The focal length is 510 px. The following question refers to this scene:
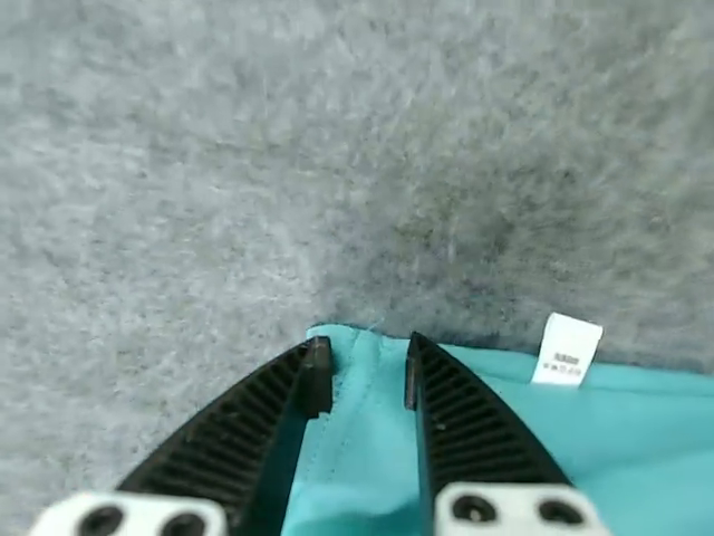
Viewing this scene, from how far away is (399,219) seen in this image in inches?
4.74

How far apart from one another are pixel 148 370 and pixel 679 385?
0.142 metres

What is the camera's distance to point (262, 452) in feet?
0.293

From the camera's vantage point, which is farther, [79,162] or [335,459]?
[335,459]

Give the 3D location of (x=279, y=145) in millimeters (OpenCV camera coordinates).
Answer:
(-15, -26, 113)

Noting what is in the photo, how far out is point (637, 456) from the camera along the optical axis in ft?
0.435

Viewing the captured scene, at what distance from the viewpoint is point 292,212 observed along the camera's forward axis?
12.0cm

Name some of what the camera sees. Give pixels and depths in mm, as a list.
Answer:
- small white tag (567, 350): 134 mm

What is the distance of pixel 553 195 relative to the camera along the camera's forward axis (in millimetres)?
118

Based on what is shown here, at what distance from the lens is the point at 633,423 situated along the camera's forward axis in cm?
13.3

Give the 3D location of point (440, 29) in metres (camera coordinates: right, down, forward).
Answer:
(0.019, -0.047, 0.103)

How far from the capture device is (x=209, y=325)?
0.441 ft

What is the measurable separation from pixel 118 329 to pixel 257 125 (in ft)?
0.220

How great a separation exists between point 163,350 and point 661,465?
0.443 ft

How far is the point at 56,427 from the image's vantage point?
150mm

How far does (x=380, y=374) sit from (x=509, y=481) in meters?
0.054

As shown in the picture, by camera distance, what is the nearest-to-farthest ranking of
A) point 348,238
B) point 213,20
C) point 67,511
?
point 67,511, point 213,20, point 348,238

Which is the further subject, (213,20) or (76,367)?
(76,367)
